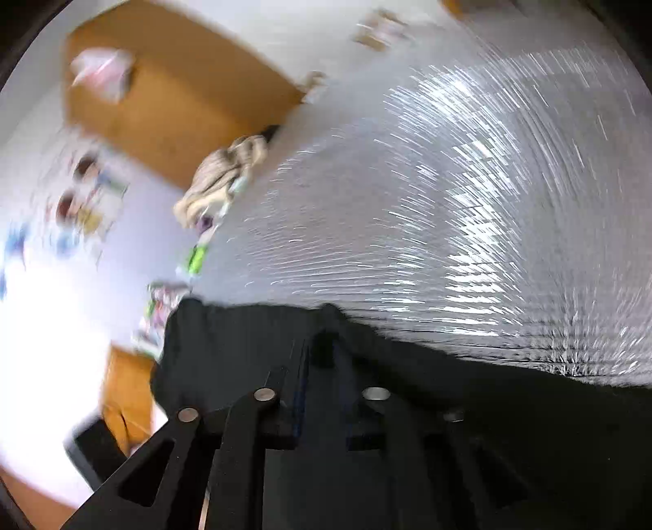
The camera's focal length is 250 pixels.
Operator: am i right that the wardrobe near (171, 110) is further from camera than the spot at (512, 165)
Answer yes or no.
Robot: Yes
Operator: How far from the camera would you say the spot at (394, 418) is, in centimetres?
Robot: About 6.2 centimetres
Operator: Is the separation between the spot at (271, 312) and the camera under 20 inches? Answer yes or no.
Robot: Yes
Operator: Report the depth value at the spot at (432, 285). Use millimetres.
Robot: About 120 millimetres
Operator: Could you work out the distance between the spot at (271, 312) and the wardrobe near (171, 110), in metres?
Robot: About 1.197 metres
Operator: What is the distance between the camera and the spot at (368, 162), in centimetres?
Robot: About 20.8 centimetres
